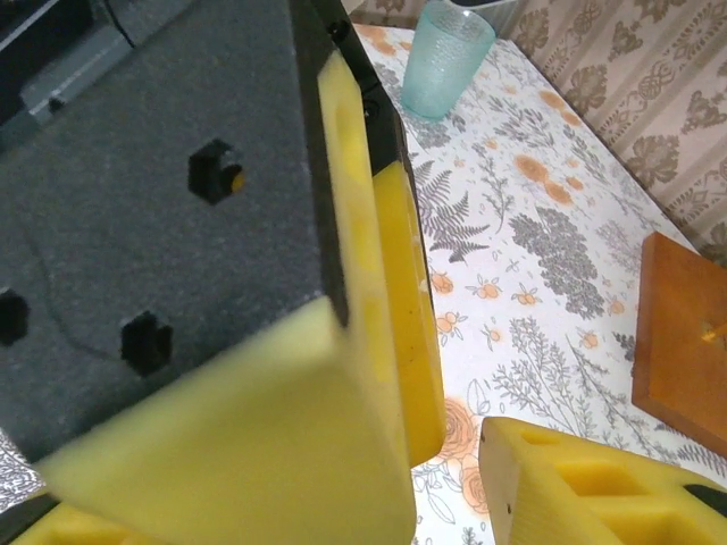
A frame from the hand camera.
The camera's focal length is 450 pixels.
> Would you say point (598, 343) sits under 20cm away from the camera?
No
